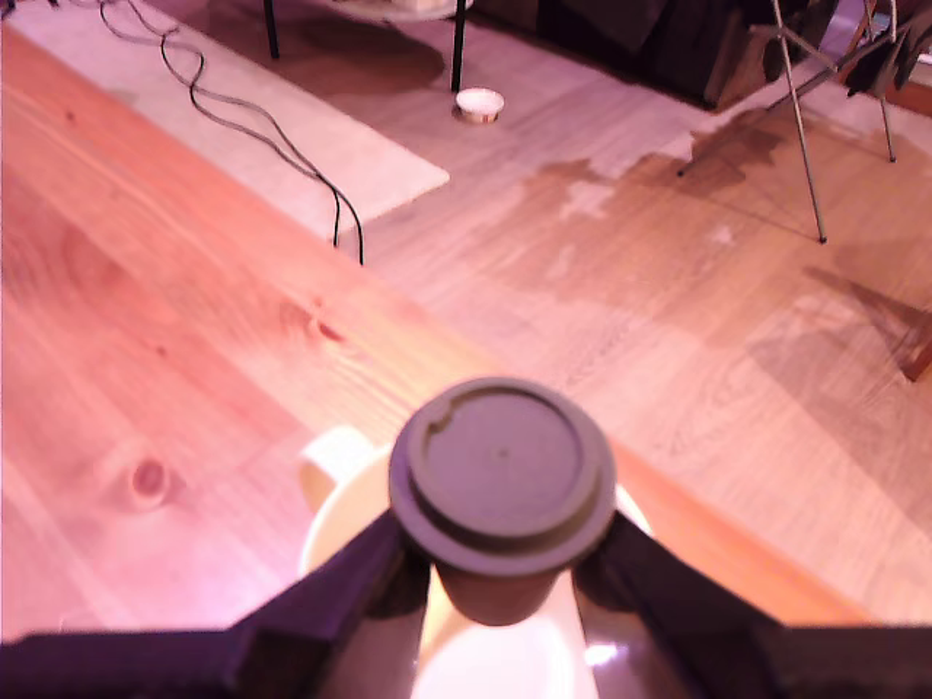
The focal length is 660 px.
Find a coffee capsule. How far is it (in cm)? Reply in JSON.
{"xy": [503, 478], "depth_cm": 9.6}
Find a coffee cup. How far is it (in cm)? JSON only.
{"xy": [342, 503], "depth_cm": 15.7}
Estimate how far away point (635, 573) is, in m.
0.089
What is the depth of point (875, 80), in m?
1.472
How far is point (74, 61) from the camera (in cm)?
198.4
